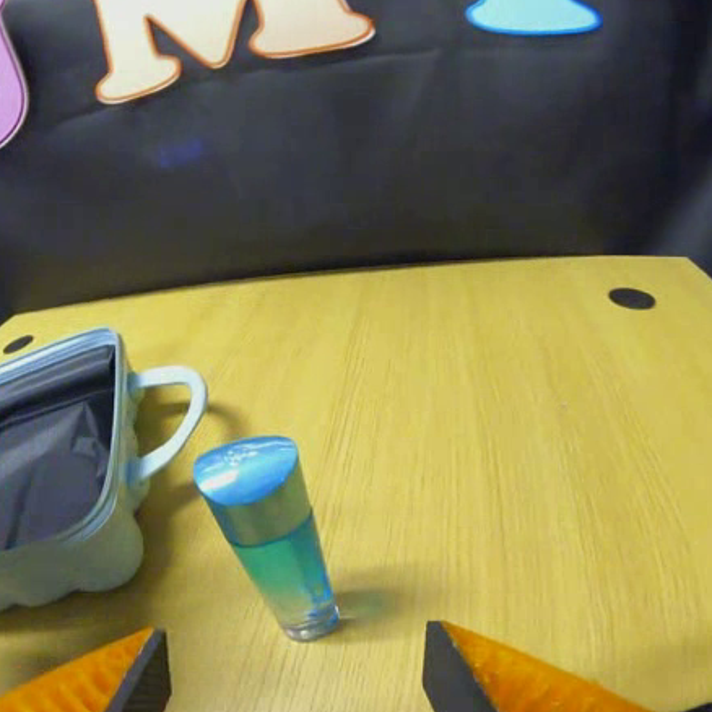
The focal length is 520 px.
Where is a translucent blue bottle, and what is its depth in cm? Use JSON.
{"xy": [251, 481], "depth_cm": 17.9}
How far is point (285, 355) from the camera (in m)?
0.538
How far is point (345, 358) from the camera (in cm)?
50.8
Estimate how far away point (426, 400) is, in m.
0.423
